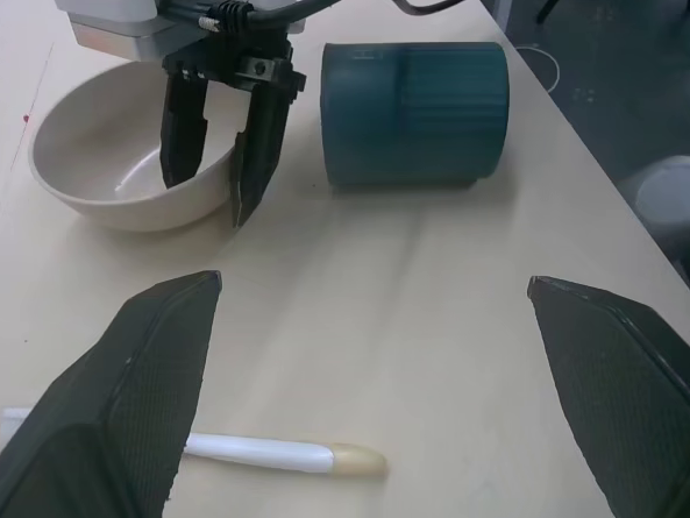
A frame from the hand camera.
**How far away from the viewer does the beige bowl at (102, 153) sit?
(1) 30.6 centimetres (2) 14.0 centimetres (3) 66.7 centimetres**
1

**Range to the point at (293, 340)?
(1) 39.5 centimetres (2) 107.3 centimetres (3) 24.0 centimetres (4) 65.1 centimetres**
3

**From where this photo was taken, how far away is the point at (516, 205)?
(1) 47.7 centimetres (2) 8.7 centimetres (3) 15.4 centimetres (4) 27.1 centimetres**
4

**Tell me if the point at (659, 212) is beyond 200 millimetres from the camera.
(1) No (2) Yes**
2

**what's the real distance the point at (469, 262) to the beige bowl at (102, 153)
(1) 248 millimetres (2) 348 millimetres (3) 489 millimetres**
1

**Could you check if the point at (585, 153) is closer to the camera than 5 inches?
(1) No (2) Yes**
1

